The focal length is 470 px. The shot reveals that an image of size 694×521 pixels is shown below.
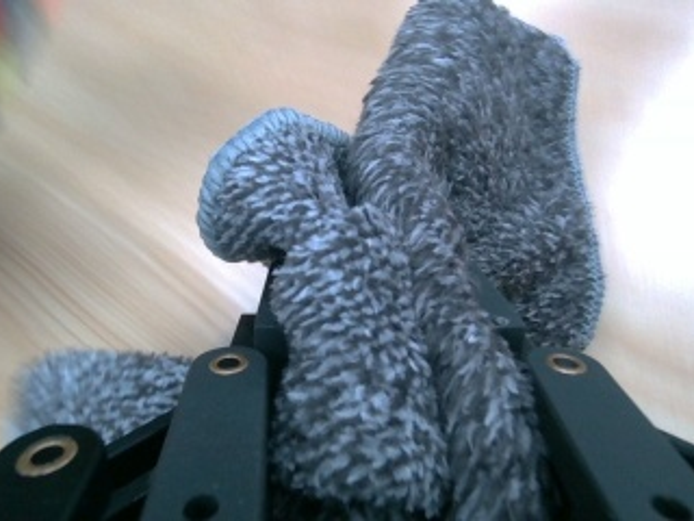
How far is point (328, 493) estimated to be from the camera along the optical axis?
6.3 cm

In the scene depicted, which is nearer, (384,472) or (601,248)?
(384,472)

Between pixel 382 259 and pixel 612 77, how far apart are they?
20.6cm

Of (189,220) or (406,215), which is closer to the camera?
(406,215)

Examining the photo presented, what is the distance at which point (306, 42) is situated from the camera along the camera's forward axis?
0.881 ft

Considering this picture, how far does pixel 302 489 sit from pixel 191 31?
0.30m

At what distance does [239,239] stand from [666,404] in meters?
0.12

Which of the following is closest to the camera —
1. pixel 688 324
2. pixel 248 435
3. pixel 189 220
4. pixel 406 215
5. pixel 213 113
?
pixel 248 435

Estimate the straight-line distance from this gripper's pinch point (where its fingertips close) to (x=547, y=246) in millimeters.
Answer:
56

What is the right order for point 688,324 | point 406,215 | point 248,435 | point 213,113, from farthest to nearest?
point 213,113
point 688,324
point 406,215
point 248,435

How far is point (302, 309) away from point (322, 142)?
40 millimetres

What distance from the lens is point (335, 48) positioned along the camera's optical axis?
10.30 inches

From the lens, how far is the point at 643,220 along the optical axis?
17.0 cm

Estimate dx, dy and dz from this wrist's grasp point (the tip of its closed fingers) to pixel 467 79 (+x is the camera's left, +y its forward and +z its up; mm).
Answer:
(-27, 14, 55)

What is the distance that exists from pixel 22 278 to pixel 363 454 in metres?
0.17

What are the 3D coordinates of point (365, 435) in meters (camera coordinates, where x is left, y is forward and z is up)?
(-0.003, 0.066, -0.024)

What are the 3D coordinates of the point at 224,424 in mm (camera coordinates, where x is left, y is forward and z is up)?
(16, 62, -22)

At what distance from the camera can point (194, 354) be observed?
147 millimetres

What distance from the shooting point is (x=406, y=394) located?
70 mm

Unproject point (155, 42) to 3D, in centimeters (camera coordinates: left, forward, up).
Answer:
(11.8, 28.3, 13.3)

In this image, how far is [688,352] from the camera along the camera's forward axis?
138 millimetres

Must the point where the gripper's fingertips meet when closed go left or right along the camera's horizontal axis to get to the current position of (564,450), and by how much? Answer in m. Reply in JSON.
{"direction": "right", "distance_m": 0.023}

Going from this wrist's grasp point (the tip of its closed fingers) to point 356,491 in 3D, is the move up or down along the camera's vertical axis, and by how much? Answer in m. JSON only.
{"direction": "down", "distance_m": 0.024}

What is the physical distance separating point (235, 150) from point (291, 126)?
0.01 metres

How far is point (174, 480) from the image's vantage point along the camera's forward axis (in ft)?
0.17

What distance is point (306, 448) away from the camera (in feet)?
0.22

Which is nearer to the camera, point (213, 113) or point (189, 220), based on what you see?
point (189, 220)
